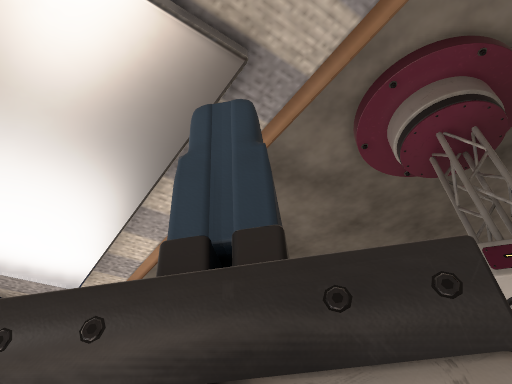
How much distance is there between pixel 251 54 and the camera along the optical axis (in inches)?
7.87

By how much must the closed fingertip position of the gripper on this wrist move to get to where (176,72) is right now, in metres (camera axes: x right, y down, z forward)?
(-0.034, -0.046, 0.062)

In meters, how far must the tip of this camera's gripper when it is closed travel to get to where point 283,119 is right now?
0.122

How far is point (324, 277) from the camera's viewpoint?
0.065 metres

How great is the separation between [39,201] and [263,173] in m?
0.230

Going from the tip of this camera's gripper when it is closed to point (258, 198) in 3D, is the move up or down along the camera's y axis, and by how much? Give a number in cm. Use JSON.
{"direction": "down", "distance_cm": 1.8}

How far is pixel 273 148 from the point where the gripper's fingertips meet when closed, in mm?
1259

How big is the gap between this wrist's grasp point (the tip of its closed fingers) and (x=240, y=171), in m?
0.039

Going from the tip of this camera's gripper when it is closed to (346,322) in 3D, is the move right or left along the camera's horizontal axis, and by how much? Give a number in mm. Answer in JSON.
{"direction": "right", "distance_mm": 22}

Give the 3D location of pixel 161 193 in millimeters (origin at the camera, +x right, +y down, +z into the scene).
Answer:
(-72, 1, 281)

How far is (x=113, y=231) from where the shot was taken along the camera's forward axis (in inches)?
11.60

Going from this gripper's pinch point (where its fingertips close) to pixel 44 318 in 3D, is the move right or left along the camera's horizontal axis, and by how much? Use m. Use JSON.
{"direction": "left", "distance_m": 0.032}

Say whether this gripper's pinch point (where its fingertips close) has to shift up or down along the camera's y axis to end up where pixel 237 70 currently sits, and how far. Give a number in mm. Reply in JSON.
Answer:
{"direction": "up", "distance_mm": 47}

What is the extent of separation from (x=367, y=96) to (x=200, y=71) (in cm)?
110.9

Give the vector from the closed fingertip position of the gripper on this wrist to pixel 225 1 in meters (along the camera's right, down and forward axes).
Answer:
(-0.007, -0.075, 0.048)

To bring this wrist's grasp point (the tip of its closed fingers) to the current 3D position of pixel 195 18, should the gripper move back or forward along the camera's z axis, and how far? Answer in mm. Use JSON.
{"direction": "forward", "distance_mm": 49}

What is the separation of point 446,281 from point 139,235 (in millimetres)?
293

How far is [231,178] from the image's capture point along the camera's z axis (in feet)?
0.307

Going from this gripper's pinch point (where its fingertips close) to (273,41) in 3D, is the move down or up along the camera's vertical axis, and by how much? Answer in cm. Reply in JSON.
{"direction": "up", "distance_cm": 6.3}

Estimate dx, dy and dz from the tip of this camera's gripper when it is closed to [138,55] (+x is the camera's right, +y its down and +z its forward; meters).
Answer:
(-0.051, -0.051, 0.054)
